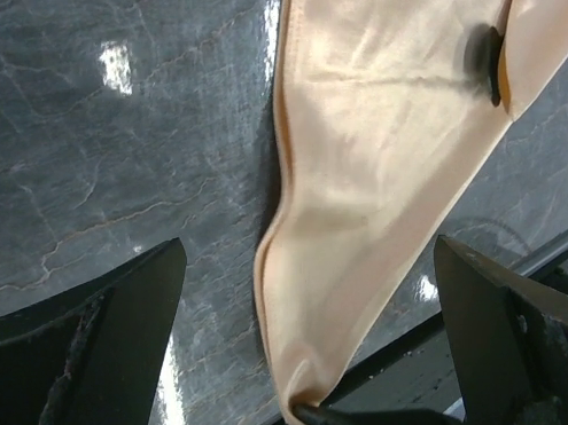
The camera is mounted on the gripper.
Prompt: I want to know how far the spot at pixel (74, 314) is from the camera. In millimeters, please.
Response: About 88 millimeters.

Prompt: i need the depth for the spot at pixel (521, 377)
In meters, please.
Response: Estimated at 0.086 meters.

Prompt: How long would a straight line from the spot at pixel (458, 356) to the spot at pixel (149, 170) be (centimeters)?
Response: Roughly 13.0 centimeters in a straight line.

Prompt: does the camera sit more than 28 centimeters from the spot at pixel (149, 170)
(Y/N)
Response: N

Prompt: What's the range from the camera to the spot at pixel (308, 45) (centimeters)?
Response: Roughly 20.4 centimeters.

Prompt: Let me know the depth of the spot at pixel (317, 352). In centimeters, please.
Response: I'd say 28.4 centimeters.

